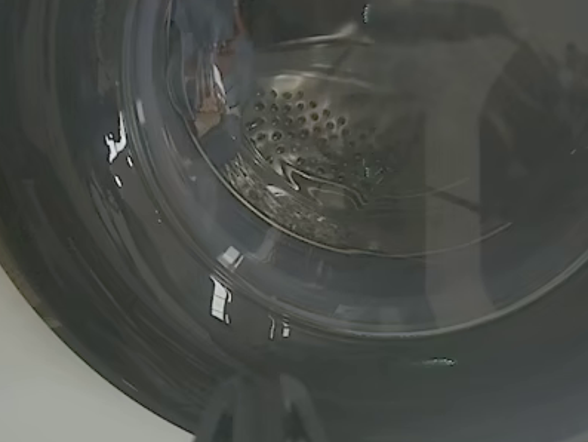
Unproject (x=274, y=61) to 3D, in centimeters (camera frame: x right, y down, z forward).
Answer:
(-1.0, -8.8, 40.9)

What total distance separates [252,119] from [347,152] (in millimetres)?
58

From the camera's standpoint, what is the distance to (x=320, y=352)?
0.432 m

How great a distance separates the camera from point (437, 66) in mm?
395

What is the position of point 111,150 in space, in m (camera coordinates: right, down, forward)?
(-0.100, -0.038, 0.401)

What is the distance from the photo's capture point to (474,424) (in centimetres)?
42.2

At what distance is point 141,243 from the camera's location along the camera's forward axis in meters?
0.420

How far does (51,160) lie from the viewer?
0.387 metres

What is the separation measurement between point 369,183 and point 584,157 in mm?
117

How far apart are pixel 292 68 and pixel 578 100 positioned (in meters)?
0.151

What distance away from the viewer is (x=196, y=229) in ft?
1.443

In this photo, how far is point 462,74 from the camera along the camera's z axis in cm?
39.2

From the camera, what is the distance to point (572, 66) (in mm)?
367

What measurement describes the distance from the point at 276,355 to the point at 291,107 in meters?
0.146

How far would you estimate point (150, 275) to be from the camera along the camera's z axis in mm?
422

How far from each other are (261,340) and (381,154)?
5.14 inches

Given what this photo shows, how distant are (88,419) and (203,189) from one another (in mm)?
214

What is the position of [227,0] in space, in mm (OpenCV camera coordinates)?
(-35, -117, 394)
